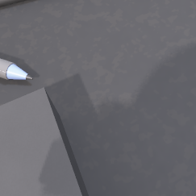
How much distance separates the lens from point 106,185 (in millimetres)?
178

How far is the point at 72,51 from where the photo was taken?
22.4 cm

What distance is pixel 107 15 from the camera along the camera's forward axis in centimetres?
23.4

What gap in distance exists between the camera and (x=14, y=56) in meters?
0.23

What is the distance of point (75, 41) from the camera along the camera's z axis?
8.96 inches

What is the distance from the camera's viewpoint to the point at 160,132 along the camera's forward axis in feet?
0.61

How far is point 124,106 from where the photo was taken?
0.649ft
